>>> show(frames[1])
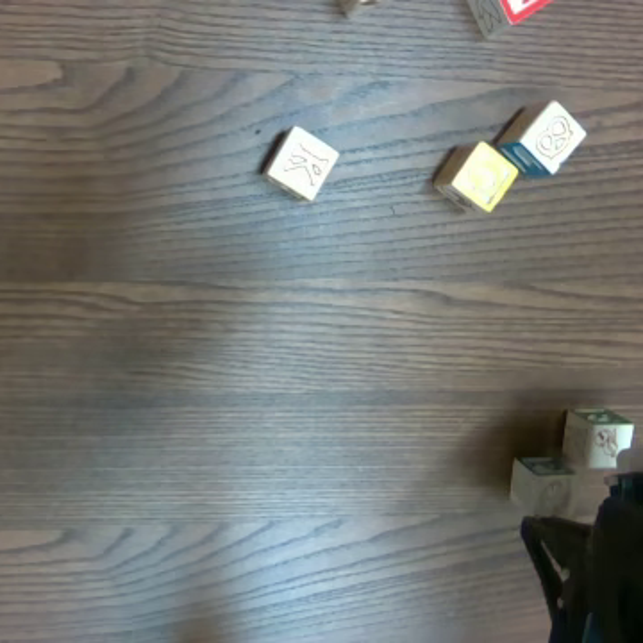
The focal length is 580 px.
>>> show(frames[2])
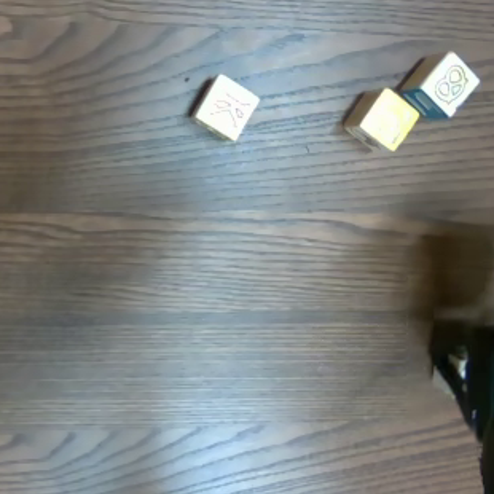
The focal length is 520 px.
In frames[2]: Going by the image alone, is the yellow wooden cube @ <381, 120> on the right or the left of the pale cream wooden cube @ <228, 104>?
Right.
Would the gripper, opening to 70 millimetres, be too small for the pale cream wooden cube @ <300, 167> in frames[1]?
No.
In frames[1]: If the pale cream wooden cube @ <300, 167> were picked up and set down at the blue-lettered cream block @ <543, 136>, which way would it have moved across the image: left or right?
Right.
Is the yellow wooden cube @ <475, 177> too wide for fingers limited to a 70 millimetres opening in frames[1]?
No.
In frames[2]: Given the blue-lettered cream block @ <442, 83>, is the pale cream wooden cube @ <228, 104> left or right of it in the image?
Left.
